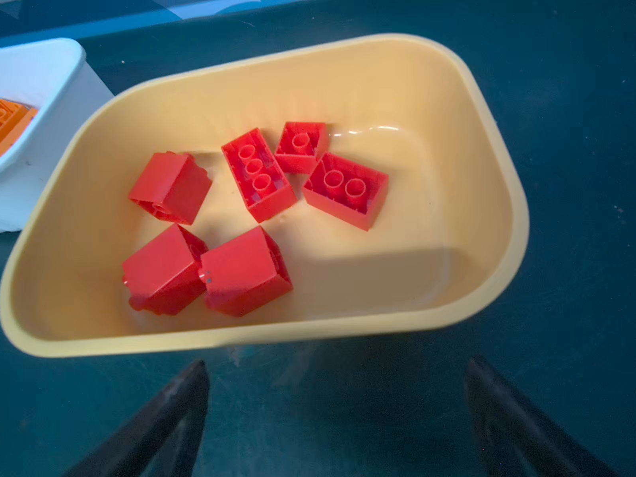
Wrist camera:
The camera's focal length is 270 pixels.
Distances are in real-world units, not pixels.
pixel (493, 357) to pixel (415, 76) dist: 16.9 cm.
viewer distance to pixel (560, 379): 13.6 cm.
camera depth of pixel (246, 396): 15.9 cm.
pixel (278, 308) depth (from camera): 17.4 cm.
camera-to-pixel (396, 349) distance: 15.4 cm.
